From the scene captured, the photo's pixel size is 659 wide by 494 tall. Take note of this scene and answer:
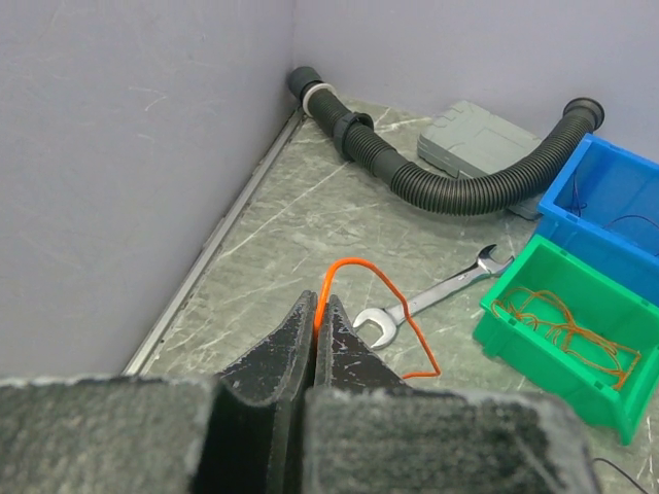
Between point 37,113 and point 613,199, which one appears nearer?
point 37,113

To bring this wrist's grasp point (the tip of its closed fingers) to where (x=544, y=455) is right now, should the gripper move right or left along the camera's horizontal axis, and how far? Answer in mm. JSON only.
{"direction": "right", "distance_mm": 17}

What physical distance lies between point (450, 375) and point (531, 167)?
0.875ft

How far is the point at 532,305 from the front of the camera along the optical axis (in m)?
0.510

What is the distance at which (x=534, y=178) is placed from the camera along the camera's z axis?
528mm

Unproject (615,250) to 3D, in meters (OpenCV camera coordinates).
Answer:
(0.289, 0.004, 0.439)

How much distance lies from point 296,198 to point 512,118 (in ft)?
1.166

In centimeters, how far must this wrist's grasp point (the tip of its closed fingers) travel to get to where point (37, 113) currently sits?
28.5

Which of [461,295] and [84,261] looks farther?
[461,295]

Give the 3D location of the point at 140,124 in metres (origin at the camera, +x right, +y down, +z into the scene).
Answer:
(-0.176, -0.114, 0.417)

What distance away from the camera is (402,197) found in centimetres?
55.5

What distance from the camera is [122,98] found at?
0.387 meters

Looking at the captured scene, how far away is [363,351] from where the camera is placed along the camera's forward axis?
9.4 cm

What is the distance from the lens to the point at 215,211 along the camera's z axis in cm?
61.1

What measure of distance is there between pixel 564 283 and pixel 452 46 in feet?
1.200

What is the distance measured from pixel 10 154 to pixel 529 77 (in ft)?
2.023

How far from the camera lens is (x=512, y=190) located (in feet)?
1.711

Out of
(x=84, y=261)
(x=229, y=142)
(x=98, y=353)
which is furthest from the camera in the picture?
(x=229, y=142)

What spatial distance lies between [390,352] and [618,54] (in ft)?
1.574

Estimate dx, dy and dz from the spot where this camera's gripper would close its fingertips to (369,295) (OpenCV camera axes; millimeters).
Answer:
(49, 39, 371)

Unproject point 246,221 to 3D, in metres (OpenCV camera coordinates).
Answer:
(-0.108, -0.033, 0.583)

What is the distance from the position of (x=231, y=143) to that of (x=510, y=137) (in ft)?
1.270

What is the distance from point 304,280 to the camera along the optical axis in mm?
533

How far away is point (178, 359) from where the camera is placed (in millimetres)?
473

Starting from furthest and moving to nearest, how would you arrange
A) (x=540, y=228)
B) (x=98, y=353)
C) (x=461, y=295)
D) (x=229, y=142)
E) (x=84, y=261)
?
(x=229, y=142)
(x=461, y=295)
(x=540, y=228)
(x=98, y=353)
(x=84, y=261)

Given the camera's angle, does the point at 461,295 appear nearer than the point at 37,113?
No

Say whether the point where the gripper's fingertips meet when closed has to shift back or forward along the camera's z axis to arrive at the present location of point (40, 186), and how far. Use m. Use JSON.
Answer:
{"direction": "forward", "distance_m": 0.185}
